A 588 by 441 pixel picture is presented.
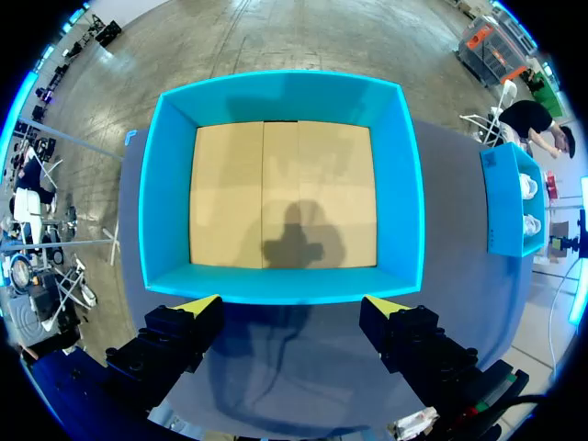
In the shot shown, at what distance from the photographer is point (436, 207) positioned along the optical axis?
345mm

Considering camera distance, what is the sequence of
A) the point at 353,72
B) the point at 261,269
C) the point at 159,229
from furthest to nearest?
the point at 353,72 → the point at 261,269 → the point at 159,229

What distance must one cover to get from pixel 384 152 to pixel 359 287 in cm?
22.5

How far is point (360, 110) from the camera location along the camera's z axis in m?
0.28

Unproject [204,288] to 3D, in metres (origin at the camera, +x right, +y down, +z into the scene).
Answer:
(-0.111, 0.081, 0.219)

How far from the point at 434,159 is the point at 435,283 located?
287mm

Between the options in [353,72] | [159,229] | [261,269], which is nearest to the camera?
[159,229]

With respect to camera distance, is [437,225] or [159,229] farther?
[437,225]

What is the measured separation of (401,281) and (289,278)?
163mm

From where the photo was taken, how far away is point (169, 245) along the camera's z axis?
271 mm

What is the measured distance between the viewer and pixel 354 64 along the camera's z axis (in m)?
1.12

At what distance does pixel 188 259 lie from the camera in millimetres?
335

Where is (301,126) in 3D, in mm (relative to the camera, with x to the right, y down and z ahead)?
(18, -188, 337)

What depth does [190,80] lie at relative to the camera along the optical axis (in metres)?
1.12

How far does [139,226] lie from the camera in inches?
7.98

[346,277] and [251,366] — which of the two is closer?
[346,277]

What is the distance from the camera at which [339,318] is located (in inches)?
13.54

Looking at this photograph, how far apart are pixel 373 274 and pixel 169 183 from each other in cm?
36.5

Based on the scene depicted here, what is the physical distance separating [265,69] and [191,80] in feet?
2.09

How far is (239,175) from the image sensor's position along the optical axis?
0.34 m

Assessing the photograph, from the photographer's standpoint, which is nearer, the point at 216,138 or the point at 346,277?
the point at 346,277

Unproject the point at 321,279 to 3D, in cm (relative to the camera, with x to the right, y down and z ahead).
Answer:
(4.2, 8.0, 27.4)

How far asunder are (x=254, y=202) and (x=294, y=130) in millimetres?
156
